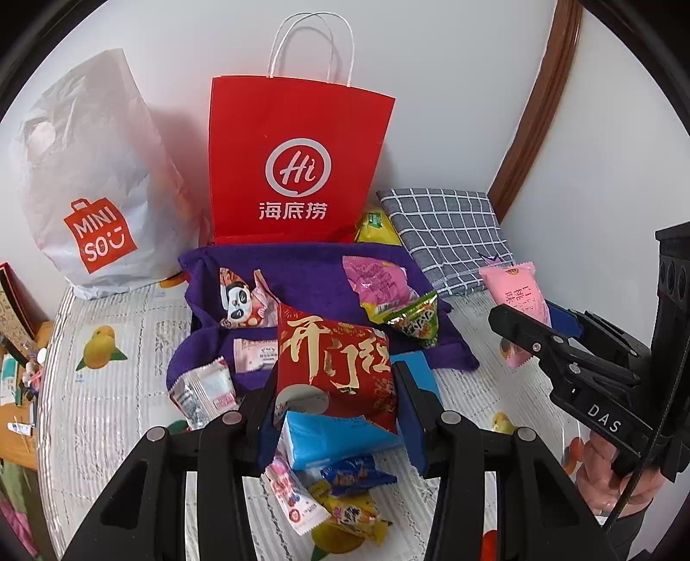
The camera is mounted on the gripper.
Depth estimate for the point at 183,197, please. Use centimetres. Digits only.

29.5

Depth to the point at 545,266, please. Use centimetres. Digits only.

54.6

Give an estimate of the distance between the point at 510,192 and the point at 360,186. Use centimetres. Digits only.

50.9

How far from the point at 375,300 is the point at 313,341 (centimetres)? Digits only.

25.9

